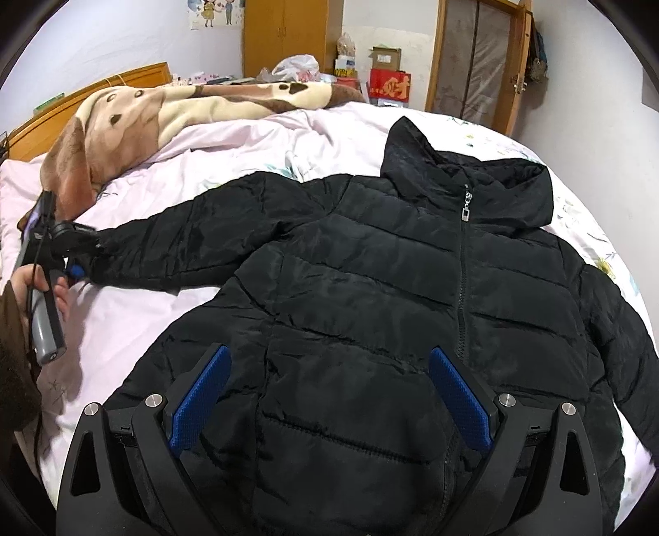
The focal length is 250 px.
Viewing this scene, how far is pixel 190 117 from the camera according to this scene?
0.567 metres

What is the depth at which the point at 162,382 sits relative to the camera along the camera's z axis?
5.65 inches

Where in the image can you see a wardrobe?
(288, 37)

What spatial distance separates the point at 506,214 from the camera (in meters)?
0.296

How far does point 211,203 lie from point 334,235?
0.172 m

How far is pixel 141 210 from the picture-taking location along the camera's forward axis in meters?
0.367

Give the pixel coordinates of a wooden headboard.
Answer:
[61,107]

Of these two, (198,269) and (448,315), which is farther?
(198,269)

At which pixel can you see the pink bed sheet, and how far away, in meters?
(136, 313), 0.228 meters

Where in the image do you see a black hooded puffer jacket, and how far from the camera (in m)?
[391, 288], 0.217 m

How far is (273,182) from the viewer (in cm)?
30.2

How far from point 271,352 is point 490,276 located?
22.5 cm

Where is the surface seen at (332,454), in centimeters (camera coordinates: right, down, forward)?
(0.3, 10.3, 12.2)

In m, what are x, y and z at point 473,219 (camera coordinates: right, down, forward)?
(0.197, -0.076, 0.295)

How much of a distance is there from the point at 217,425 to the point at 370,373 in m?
0.105

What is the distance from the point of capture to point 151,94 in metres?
0.468

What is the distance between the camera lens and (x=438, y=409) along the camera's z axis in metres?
0.140

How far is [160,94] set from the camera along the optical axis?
0.490 meters

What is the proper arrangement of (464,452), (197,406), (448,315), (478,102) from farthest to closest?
(478,102) > (448,315) > (464,452) > (197,406)

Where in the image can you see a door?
[482,54]

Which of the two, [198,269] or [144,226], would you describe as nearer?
[198,269]

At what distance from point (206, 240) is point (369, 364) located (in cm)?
21.6
